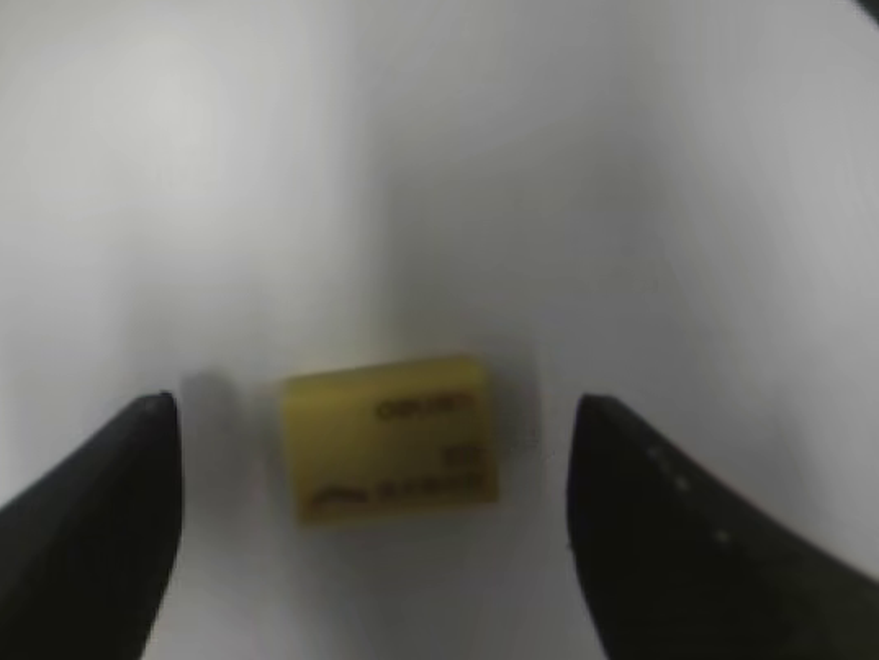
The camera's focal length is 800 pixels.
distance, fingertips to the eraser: 0.4 cm.
